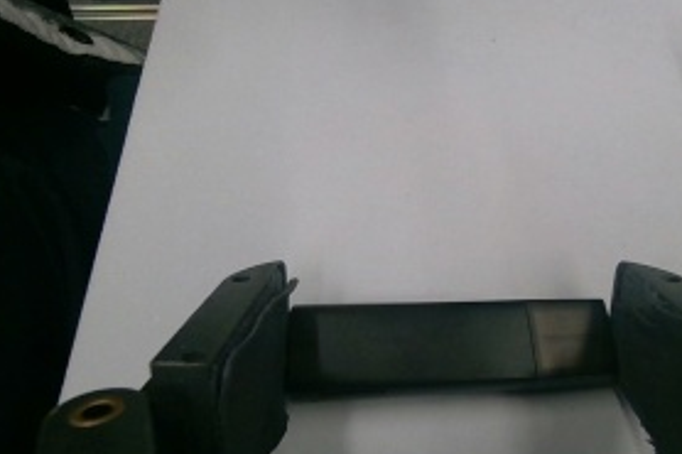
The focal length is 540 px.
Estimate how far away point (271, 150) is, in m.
0.129
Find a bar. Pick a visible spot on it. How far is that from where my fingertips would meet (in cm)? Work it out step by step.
Where the fingertips would meet: pixel (448, 296), depth ≈ 11.2 cm
Bar: pixel (445, 342), depth ≈ 9.0 cm
Ahead = object depth - fingertip depth = 9.0 - 11.2 = -2.2 cm
Right of the fingertips ≈ -0.2 cm
Down from the fingertips ≈ 0.6 cm
Total distance = √(ahead² + right² + down²) = √((-2.2)² + (-0.2)² + 0.6²) = 2.3 cm
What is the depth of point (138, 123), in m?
0.133
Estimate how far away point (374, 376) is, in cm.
8.7
